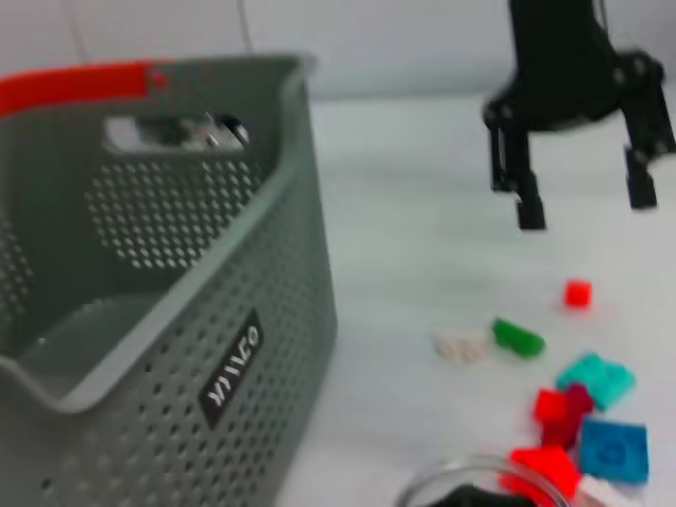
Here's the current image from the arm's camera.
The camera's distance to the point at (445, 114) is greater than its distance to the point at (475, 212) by 23.2 cm.
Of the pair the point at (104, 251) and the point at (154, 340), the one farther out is the point at (104, 251).
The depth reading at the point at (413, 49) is 87.1 cm.
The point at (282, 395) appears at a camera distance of 33.0 cm.
